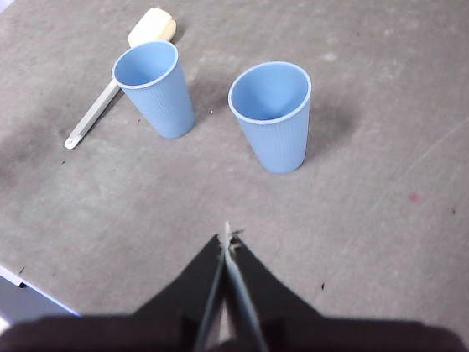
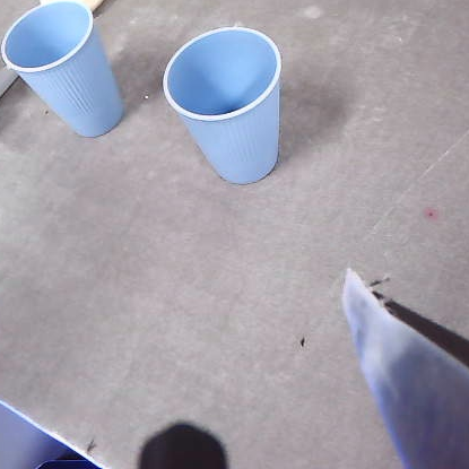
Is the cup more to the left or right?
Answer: left
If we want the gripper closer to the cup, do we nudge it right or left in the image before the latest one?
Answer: left
